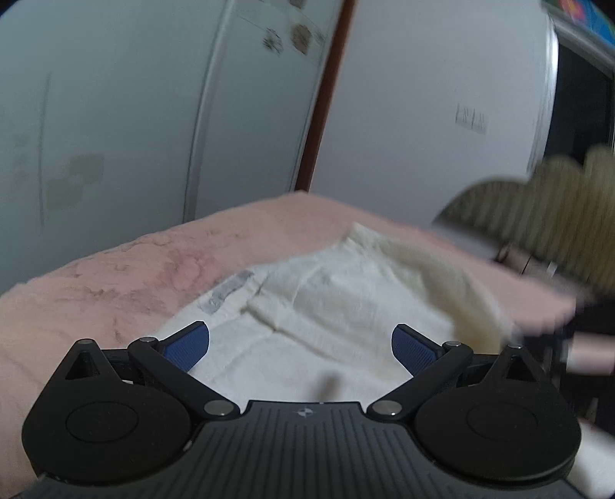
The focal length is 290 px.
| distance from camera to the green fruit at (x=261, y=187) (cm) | Not in the image. |
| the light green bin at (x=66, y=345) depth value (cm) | Can't see any light green bin. |
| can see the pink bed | True. |
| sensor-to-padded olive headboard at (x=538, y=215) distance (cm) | 119 |
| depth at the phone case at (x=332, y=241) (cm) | Not in view. |
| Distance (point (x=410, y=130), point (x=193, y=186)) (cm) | 121 |
